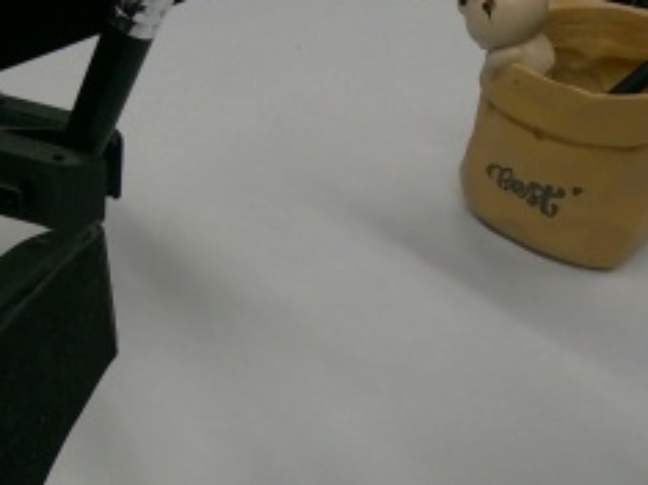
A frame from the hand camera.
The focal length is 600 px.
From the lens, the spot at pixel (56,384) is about 76 millimetres away.
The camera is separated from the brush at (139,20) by 140 millimetres.
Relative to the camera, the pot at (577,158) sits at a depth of 201 millimetres.
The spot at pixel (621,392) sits 191 millimetres from the camera.
